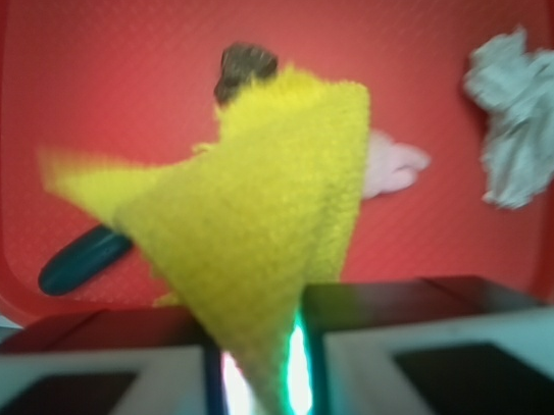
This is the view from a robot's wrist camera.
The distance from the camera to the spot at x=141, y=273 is 8.0 inches.
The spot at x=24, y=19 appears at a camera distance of 7.6 inches.
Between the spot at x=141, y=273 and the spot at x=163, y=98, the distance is 4.3 inches.
